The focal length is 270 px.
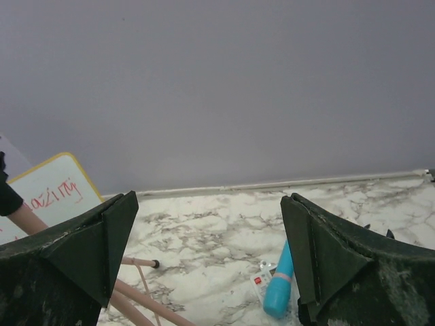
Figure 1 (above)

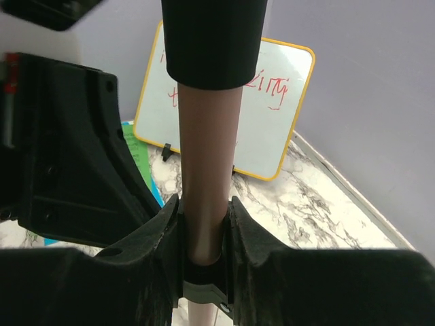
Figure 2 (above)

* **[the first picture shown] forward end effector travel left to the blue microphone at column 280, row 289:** 58 mm
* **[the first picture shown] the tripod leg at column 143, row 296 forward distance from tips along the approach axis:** 15 mm
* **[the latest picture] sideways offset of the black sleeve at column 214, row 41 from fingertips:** right 4 mm
